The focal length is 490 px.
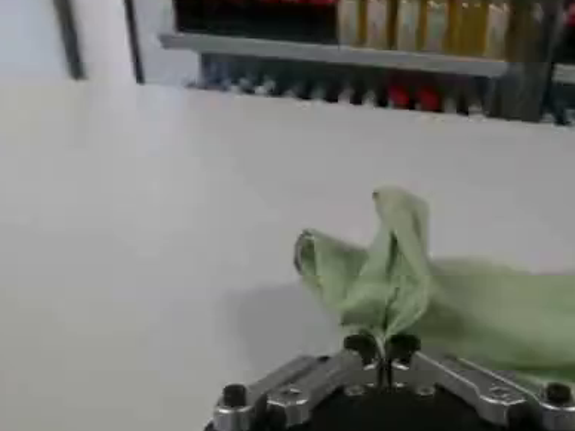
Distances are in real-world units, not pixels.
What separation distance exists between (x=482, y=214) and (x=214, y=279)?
209mm

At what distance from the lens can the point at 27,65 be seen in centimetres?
211.1

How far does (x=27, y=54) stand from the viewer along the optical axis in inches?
82.36

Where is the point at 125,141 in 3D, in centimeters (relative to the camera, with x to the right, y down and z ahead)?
(-15.0, -6.9, 48.2)

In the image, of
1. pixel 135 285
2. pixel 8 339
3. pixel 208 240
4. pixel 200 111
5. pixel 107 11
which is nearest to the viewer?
pixel 8 339

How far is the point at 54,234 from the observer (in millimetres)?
343

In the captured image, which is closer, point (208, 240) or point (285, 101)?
point (208, 240)

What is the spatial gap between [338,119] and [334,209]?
0.20 metres

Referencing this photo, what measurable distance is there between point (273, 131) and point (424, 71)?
3.335ft

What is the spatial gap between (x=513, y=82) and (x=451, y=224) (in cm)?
94.7

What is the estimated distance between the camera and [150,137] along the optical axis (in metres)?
0.49

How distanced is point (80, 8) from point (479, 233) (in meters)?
2.03

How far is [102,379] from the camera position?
0.24m

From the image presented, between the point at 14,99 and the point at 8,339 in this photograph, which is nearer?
the point at 8,339

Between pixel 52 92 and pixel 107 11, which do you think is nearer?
pixel 52 92

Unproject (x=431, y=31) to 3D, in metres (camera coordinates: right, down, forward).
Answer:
(0.357, -0.454, 1.174)

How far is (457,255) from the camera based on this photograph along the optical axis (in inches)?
12.40

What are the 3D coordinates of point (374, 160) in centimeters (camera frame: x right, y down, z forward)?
(8.2, -5.1, 45.1)

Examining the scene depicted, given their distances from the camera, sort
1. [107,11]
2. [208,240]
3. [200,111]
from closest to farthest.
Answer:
[208,240] → [200,111] → [107,11]

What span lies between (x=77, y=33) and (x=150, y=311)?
6.669 feet

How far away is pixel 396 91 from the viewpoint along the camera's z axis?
131.2 centimetres

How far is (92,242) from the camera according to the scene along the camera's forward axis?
1.102 feet

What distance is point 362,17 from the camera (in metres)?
1.20
